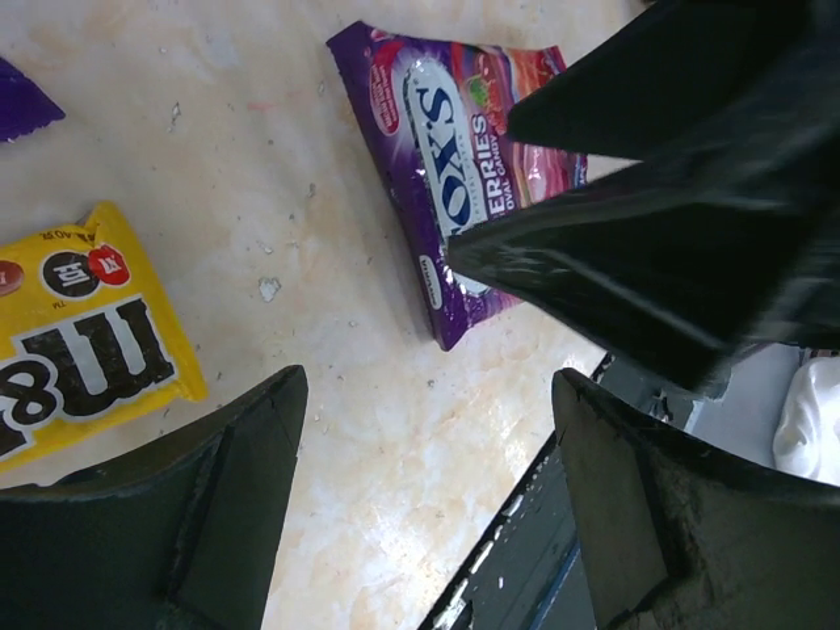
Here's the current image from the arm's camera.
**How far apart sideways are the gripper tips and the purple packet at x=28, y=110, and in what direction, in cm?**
Roughly 10.2 cm left for the purple packet at x=28, y=110.

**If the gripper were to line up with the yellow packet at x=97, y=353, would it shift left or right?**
Hmm, left.

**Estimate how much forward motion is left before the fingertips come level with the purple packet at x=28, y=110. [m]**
Something like 0.039 m.

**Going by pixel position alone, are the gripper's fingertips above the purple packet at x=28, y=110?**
No.

